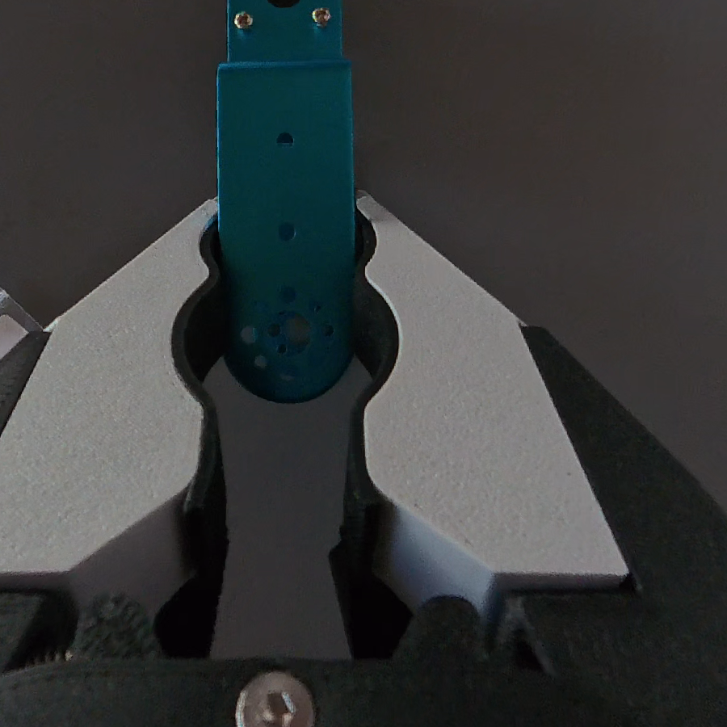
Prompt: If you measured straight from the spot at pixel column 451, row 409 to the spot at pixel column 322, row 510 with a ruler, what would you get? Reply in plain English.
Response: A string stretched from the spot at pixel column 451, row 409 to the spot at pixel column 322, row 510 would measure 9.9 centimeters.

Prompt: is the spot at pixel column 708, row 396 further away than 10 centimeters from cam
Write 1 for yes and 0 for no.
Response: 1

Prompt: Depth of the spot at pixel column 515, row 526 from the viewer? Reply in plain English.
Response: The spot at pixel column 515, row 526 appears at a camera distance of 7.3 centimeters.

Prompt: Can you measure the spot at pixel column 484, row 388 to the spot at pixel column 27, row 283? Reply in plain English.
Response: As the crow flies, the spot at pixel column 484, row 388 to the spot at pixel column 27, row 283 is 13.5 centimeters.

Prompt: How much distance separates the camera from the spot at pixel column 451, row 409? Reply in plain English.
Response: The spot at pixel column 451, row 409 has a depth from the camera of 8.5 centimeters.

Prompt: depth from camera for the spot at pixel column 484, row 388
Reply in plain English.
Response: In this image, the depth of the spot at pixel column 484, row 388 is roughly 8.8 centimeters.

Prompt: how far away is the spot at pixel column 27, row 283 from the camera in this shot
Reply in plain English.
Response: The distance between the camera and the spot at pixel column 27, row 283 comes out to 16.7 centimeters.

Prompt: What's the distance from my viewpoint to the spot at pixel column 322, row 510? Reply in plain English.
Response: Measured from the camera, the spot at pixel column 322, row 510 is 17.6 centimeters away.

